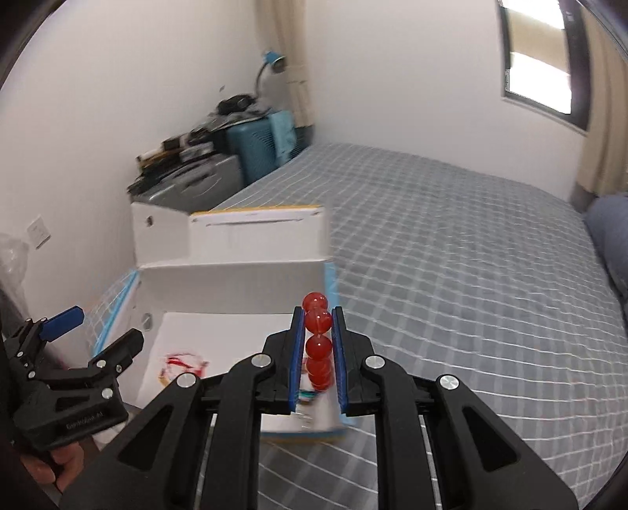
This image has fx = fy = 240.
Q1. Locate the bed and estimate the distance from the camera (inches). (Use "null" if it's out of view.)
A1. x=451, y=255, 21.6 in

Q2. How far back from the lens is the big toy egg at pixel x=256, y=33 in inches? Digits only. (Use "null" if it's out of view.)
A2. null

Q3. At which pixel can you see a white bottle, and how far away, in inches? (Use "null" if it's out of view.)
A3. null

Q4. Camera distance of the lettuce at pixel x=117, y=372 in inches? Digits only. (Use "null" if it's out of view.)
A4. null

